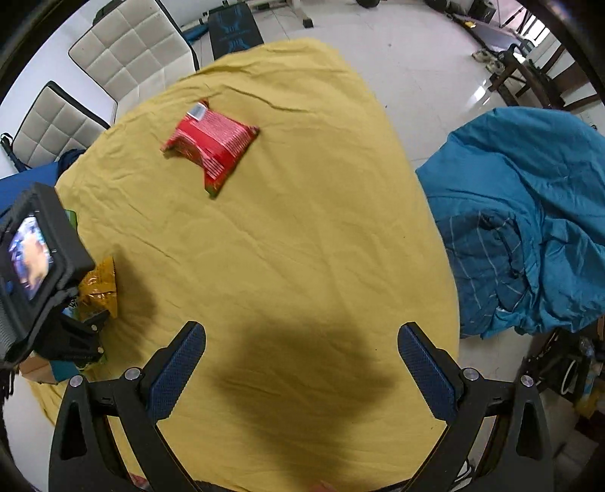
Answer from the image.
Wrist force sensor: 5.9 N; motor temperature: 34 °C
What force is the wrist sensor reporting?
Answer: 5.9 N
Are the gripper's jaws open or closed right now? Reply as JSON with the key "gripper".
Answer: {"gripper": "open"}
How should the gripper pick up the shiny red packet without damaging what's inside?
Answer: Pinch it gently by a sealed edge so the contents don't get crushed.
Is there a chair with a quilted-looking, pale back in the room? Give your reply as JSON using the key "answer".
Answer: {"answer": "yes"}
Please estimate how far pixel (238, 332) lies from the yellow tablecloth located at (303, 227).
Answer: 119 millimetres
